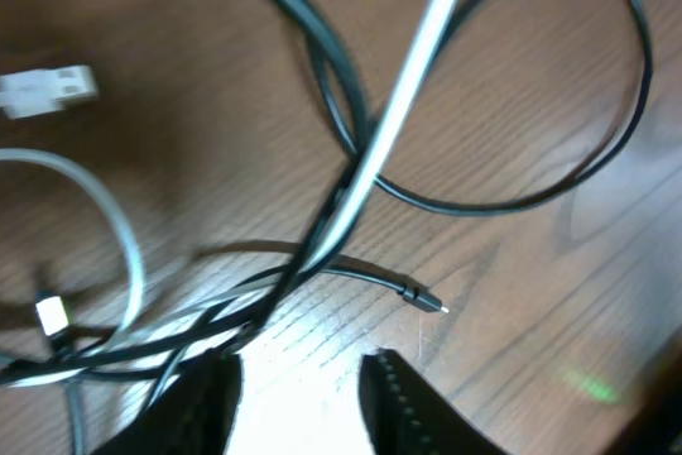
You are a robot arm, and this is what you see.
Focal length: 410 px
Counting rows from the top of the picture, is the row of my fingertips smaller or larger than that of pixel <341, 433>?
smaller
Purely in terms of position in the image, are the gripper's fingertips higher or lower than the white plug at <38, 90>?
lower
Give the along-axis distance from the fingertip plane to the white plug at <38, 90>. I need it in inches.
2.9 inches
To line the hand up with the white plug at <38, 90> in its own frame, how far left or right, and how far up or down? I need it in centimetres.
left by 8.9 centimetres / up by 5.3 centimetres
